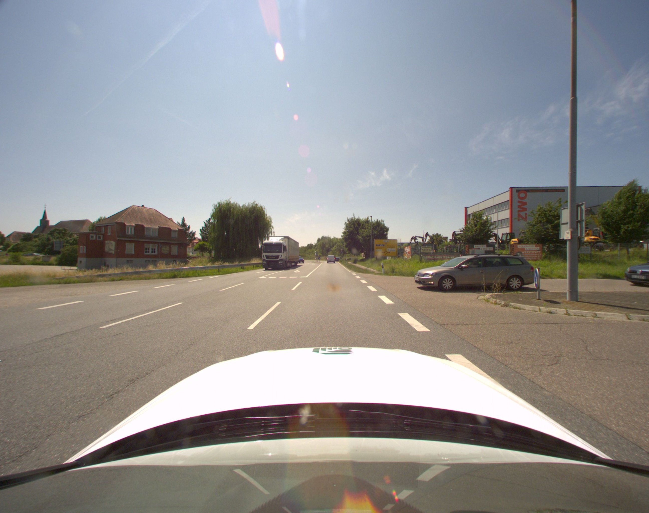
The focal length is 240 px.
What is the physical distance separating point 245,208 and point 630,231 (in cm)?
5591

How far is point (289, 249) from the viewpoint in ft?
101

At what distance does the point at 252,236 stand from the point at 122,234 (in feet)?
75.9

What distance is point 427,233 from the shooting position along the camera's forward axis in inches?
2388

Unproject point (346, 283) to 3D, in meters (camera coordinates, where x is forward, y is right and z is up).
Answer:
(13.16, 0.95, -1.50)

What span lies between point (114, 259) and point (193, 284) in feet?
146

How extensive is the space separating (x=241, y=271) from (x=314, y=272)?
8234 mm

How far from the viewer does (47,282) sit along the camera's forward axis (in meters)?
16.3

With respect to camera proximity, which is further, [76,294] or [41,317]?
[76,294]

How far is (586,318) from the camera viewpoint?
564cm

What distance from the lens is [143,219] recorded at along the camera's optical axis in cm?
4974

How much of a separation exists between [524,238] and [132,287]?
35.5 meters

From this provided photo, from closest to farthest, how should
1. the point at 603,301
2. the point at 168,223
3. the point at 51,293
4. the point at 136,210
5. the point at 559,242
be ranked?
the point at 603,301 → the point at 51,293 → the point at 559,242 → the point at 136,210 → the point at 168,223

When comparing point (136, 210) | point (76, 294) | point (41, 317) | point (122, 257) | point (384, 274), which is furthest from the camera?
point (136, 210)

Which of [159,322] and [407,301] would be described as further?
[407,301]

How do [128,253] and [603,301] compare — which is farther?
[128,253]

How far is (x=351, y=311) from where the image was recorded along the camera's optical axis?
659 cm

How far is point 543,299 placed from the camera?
23.9ft

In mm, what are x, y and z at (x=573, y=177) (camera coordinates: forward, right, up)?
(7212, 7268, 2270)

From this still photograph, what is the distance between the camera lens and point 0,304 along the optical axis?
8.87 metres

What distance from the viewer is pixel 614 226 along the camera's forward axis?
1014 inches

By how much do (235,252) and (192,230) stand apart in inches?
1046

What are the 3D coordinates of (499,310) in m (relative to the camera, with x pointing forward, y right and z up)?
(6.49, 4.56, -1.46)
